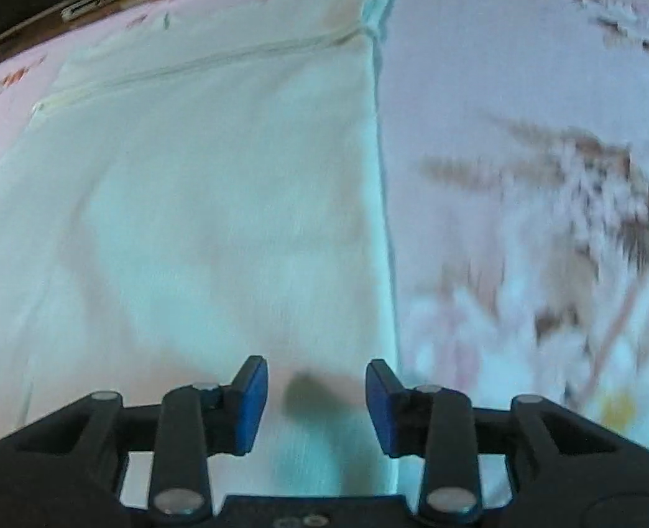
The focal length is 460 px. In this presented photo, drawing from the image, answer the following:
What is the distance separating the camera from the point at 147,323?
21.1 centimetres

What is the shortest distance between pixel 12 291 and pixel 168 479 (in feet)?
0.84

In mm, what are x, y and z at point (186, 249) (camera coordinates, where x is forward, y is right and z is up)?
(238, -73, 7)

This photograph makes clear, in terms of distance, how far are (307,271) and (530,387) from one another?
0.11m

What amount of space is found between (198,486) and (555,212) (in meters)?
0.21

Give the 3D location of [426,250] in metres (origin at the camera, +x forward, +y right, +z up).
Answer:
(0.213, 0.047, 0.006)

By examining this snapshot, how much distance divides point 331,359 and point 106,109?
33.0 cm

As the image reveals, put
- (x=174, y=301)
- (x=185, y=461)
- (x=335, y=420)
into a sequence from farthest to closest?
(x=174, y=301) → (x=335, y=420) → (x=185, y=461)

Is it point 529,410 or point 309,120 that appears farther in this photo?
point 309,120

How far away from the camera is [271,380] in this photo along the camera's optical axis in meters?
0.18

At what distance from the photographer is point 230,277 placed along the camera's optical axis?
22.1cm

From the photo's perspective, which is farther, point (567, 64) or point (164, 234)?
point (567, 64)

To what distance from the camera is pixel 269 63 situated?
1.164ft

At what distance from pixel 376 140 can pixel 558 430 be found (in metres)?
0.21

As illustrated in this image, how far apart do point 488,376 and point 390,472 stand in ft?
0.17

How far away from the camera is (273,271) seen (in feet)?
0.71

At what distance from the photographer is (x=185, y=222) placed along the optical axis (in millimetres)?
252

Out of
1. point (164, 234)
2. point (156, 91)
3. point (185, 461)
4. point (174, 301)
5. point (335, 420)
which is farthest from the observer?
point (156, 91)

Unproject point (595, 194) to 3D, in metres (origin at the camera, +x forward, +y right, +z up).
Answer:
(0.214, 0.143, 0.036)

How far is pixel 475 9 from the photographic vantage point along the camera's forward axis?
0.37 m

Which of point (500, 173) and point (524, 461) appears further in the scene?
point (500, 173)

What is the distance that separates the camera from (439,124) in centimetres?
27.0

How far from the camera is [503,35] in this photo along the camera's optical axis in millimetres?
333
